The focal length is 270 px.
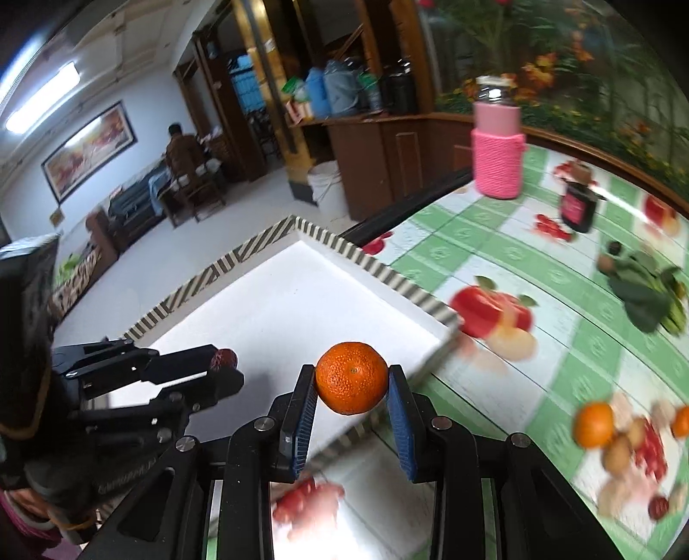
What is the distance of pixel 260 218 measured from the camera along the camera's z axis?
2.213 metres

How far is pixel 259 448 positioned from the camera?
0.066 metres

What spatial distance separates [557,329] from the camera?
0.583ft

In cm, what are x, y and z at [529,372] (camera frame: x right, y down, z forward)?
(13.9, 5.0, 16.4)

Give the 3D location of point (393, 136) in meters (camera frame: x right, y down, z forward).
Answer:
(0.235, -0.854, 1.121)

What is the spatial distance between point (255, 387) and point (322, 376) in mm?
113

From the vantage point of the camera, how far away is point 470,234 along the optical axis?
283 mm

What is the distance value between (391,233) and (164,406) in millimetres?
284

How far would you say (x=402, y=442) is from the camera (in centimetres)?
7.9

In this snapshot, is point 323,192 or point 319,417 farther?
point 323,192

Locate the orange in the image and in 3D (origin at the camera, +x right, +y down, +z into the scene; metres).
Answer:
(351, 378), at (0.002, 0.029, 0.104)

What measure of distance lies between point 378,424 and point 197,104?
16.708 ft

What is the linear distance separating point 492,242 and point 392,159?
46.79 inches

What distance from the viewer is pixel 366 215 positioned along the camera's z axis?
5.421 feet

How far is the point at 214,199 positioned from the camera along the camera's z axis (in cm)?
286.4

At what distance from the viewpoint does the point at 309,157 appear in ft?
5.771

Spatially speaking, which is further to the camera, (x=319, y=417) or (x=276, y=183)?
(x=276, y=183)

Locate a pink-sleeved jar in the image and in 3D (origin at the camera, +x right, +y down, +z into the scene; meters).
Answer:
(498,166), at (0.211, -0.196, 0.289)

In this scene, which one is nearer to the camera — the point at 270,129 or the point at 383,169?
the point at 383,169
